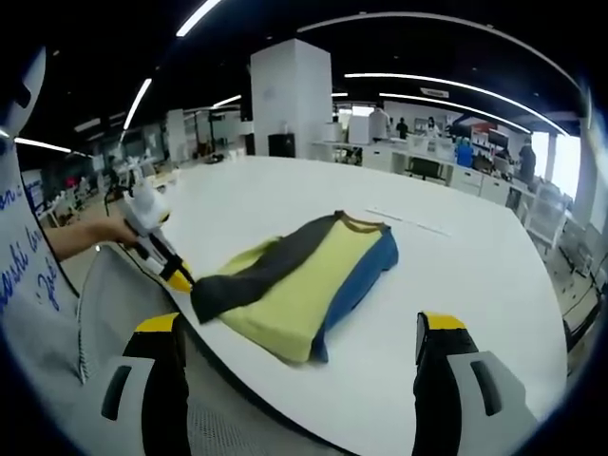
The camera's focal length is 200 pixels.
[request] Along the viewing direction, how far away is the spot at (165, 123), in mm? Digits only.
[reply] 4693
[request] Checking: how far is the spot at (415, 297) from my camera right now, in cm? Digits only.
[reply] 30.3
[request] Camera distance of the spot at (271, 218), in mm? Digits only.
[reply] 600
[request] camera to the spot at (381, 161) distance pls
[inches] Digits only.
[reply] 88.5
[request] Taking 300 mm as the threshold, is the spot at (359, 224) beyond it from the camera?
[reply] Yes.
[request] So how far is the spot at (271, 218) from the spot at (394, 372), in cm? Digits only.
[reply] 51.0
